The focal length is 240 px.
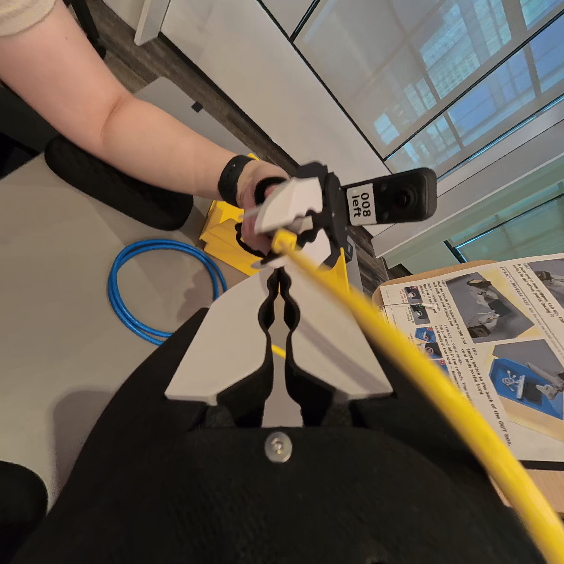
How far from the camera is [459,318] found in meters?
0.39

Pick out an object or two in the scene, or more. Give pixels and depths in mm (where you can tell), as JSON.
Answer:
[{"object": "coiled blue cord", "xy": [113, 287]}, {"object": "grey table", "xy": [61, 274], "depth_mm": 262}, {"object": "yellow bin", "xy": [225, 241], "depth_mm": 381}, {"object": "board", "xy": [458, 336], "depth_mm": 381}, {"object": "plug", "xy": [285, 241], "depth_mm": 132}, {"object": "yellow cord", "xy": [397, 336]}]

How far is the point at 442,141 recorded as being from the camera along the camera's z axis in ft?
8.86

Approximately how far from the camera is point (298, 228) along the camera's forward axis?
222mm

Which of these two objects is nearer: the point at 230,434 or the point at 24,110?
the point at 230,434

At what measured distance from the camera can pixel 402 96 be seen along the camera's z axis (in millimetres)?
2397

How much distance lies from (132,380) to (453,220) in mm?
3896

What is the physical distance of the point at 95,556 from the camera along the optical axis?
3.7 centimetres

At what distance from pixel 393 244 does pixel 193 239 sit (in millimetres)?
3453

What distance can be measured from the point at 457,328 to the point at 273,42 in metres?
2.79

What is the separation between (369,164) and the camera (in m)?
2.86

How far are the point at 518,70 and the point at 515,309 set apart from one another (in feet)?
10.89

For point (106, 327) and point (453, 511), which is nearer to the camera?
point (453, 511)

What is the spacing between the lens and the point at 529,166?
2461 millimetres

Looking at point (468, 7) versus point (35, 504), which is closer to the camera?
point (35, 504)

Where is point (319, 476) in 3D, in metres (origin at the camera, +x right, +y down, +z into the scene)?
(0.007, 0.038, 0.046)

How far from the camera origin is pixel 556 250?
385.4 cm

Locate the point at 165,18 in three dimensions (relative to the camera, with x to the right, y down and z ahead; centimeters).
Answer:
(-98.6, -222.0, 199.7)
